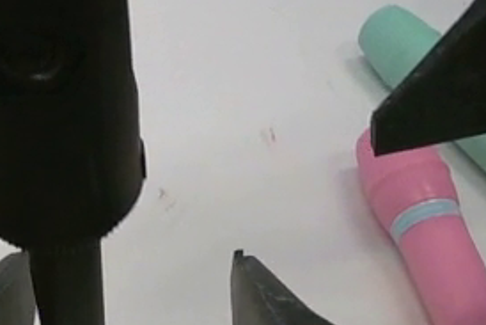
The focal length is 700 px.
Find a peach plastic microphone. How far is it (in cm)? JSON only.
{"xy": [408, 187], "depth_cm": 36.0}
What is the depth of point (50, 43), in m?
0.073
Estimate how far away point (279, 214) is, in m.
0.393
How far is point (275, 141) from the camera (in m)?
0.430
